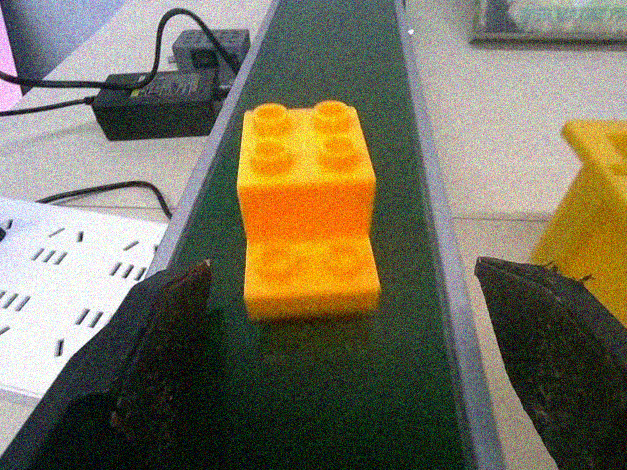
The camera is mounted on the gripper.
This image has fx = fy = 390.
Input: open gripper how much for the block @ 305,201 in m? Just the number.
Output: 0.032
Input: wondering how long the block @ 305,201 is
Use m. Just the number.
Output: 0.056
